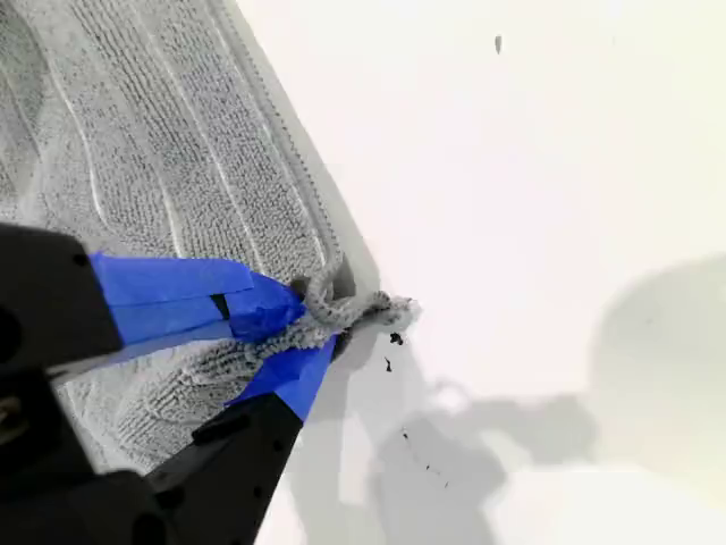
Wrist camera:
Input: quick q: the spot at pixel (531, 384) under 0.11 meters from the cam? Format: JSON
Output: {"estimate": false}
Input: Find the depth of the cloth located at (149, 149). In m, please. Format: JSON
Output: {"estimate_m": 0.167}
